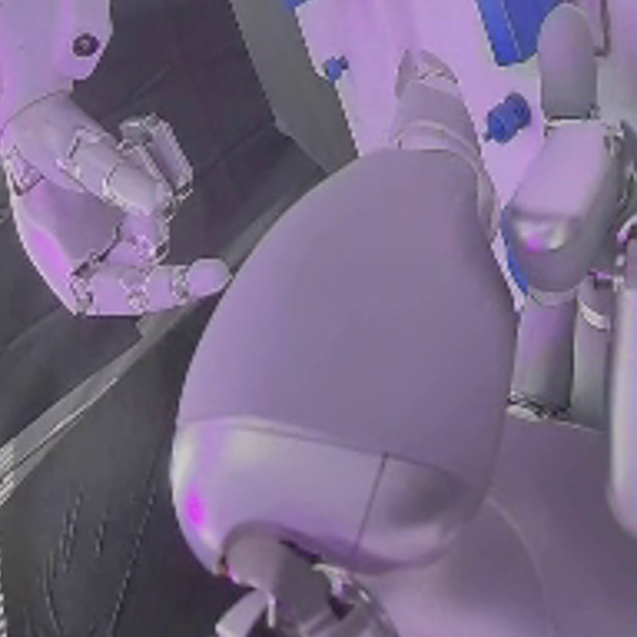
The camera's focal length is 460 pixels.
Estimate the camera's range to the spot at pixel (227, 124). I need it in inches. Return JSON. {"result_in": 51.8}
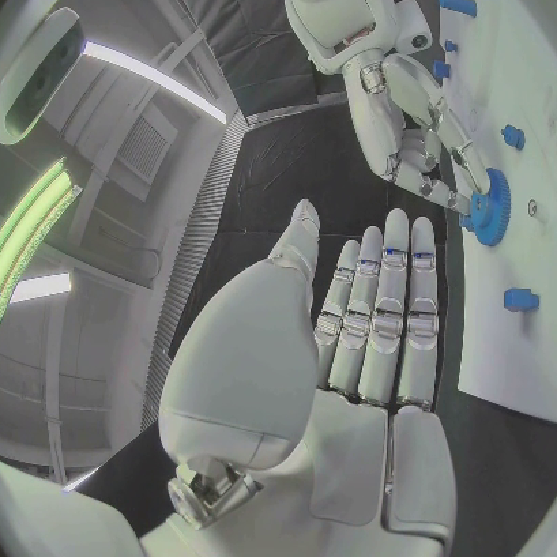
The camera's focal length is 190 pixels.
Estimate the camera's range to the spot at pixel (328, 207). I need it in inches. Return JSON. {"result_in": 31.2}
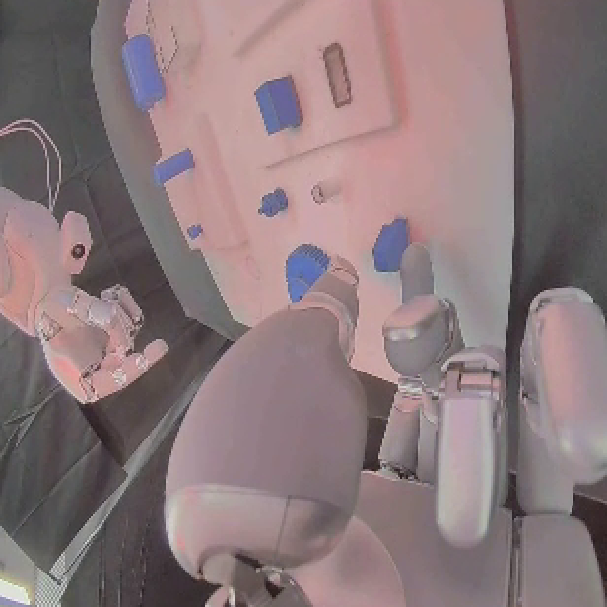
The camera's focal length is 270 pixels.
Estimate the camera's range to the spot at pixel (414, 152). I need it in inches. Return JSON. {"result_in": 4.4}
